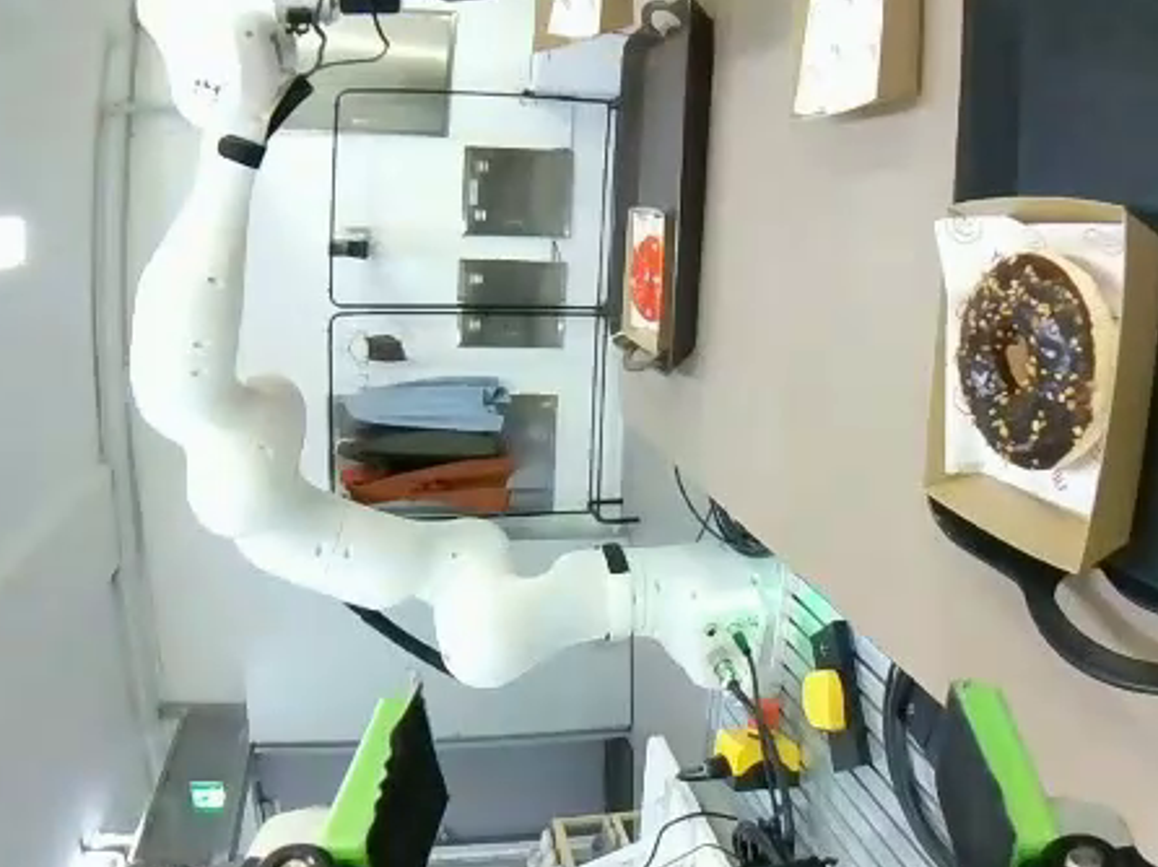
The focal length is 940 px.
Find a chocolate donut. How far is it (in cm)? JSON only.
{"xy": [1037, 325], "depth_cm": 36.5}
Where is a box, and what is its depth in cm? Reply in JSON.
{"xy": [858, 1], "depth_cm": 56.2}
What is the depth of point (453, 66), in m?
3.957
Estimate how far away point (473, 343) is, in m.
4.268
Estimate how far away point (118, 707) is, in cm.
363.6
